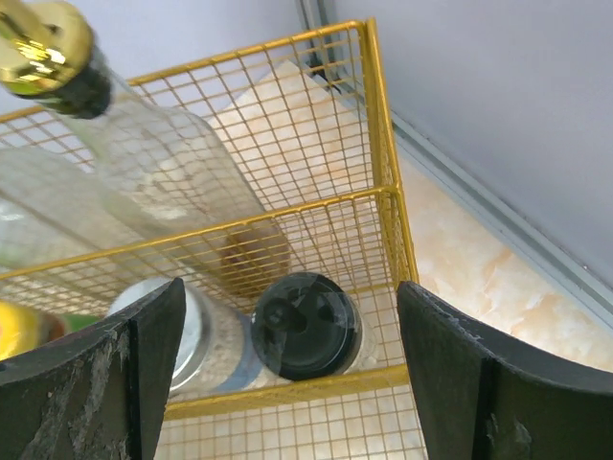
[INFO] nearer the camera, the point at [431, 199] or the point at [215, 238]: the point at [215, 238]
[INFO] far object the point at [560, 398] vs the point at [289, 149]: the point at [289, 149]
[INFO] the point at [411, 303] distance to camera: 132 mm
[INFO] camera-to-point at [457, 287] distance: 367 mm
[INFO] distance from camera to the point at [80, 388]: 76 mm
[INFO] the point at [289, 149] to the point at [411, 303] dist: 345 mm
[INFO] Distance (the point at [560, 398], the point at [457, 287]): 325 mm
